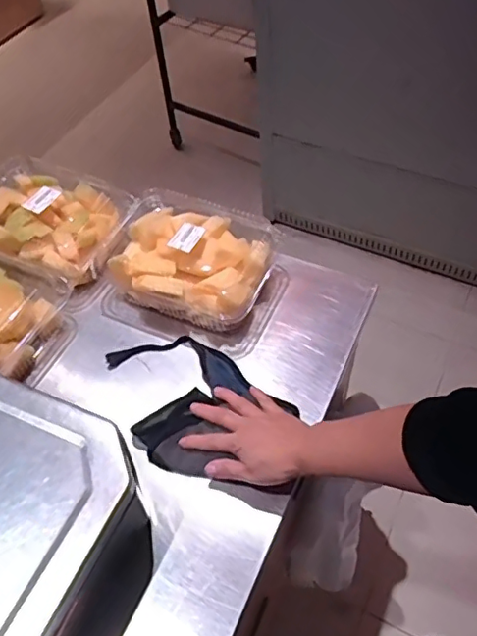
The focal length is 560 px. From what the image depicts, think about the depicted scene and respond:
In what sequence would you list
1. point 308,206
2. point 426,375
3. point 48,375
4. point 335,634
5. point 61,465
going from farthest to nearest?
point 308,206 → point 426,375 → point 335,634 → point 48,375 → point 61,465

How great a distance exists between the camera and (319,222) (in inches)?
77.18

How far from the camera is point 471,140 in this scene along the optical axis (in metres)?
1.53

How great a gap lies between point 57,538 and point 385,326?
141.1 centimetres

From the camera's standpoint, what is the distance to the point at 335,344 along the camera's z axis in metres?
0.75

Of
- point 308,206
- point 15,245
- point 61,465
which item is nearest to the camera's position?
point 61,465

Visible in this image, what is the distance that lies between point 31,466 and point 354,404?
0.65m

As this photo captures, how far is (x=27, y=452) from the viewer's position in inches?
21.40

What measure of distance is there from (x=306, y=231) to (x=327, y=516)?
1.26 metres

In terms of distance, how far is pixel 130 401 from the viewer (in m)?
0.72

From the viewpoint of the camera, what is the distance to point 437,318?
175.5cm

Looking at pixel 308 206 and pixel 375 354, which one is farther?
pixel 308 206

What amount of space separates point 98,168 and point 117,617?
2.09 m

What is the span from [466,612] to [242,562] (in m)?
0.96

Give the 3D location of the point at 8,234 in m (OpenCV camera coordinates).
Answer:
(-0.324, -0.119, 0.805)

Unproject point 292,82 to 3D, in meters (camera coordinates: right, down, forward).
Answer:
(0.159, -0.685, 1.624)

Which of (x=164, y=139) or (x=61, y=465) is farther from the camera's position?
(x=164, y=139)

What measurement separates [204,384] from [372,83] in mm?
1222

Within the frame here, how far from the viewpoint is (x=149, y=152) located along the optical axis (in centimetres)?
234.6

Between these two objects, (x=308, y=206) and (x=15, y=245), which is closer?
(x=15, y=245)

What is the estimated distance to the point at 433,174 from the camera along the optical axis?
1.68m

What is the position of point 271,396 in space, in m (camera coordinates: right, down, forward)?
(0.041, 0.098, 0.703)

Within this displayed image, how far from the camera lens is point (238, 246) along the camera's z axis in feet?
2.55
